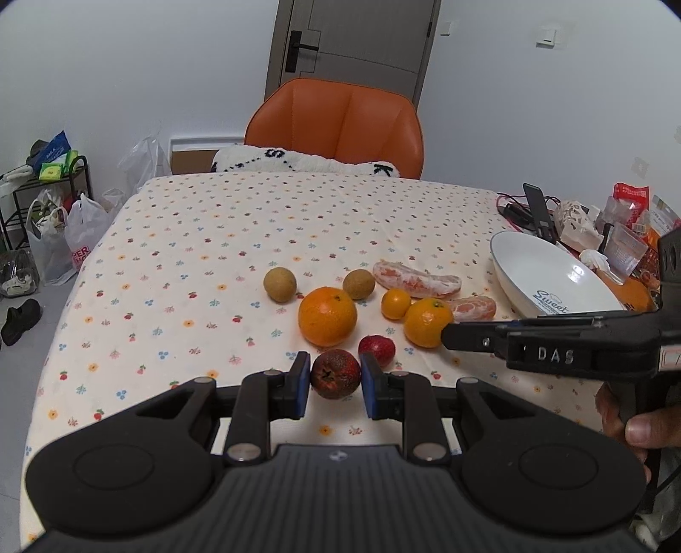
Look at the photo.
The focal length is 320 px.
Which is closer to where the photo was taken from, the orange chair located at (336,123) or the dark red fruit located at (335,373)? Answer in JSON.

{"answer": "dark red fruit"}

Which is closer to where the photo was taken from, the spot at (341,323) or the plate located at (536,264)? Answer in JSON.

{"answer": "spot at (341,323)"}

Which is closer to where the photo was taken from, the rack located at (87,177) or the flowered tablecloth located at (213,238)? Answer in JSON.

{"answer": "flowered tablecloth"}

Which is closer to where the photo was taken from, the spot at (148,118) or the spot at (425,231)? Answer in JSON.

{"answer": "spot at (425,231)"}

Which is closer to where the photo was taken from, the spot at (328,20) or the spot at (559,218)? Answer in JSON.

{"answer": "spot at (559,218)"}

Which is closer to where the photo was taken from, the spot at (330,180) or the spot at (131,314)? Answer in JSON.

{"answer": "spot at (131,314)"}

